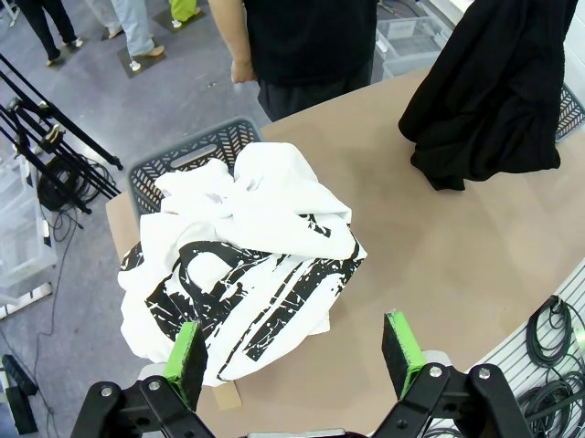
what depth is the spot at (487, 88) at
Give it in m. Roughly 0.382 meters
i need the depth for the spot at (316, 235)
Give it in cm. Roughly 34.5 centimeters
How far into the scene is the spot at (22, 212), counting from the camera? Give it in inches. Roughly 56.4 inches
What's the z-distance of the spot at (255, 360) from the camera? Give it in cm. Roughly 36.9 centimeters
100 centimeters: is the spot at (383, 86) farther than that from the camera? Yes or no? No
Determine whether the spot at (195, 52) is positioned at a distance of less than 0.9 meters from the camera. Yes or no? No
